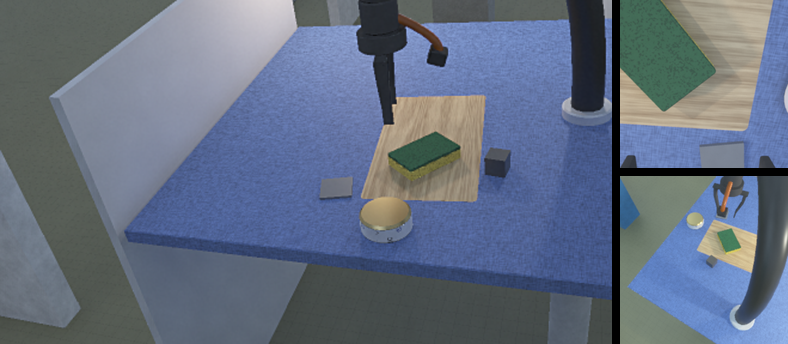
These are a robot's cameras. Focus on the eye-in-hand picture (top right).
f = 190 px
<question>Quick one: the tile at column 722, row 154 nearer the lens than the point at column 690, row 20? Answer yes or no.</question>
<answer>No.</answer>
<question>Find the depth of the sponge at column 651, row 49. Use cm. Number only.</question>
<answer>18.4</answer>
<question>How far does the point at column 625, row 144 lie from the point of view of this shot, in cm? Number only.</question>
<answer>24.9</answer>
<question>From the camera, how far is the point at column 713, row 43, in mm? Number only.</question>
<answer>213</answer>
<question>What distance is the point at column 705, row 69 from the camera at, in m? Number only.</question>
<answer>0.195</answer>
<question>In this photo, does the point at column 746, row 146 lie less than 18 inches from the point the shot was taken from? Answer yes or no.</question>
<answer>Yes.</answer>
